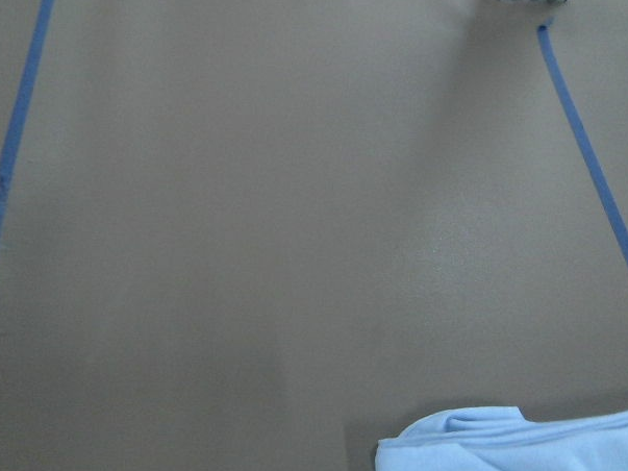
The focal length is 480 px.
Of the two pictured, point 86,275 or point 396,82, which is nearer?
point 86,275

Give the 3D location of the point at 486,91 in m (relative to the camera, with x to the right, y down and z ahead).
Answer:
(0.153, -0.128, 0.431)

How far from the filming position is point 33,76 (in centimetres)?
41.6

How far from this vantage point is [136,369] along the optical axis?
0.312 m

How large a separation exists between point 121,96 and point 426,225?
0.916 feet

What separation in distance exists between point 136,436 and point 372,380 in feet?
0.491

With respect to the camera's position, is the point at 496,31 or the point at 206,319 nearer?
the point at 206,319

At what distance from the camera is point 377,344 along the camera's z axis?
325 millimetres

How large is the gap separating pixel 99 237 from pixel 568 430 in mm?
343

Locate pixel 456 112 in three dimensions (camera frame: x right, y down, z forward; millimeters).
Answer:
(123, -106, 419)

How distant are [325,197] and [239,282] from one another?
9.5cm

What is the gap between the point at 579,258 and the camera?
0.360 m

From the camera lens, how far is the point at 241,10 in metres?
0.468

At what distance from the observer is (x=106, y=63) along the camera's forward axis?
429 millimetres

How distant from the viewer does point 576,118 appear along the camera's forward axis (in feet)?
1.382

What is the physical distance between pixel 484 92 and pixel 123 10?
1.123ft

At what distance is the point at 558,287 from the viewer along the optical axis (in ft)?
1.144

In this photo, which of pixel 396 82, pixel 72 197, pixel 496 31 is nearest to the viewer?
pixel 72 197

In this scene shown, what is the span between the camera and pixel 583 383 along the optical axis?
1.043ft

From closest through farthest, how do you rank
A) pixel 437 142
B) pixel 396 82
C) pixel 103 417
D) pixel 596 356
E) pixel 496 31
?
1. pixel 103 417
2. pixel 596 356
3. pixel 437 142
4. pixel 396 82
5. pixel 496 31

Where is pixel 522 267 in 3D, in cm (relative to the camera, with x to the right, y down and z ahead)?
(15.2, 2.3, 35.4)

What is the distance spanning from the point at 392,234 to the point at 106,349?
0.214m

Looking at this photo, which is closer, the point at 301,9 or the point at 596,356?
the point at 596,356
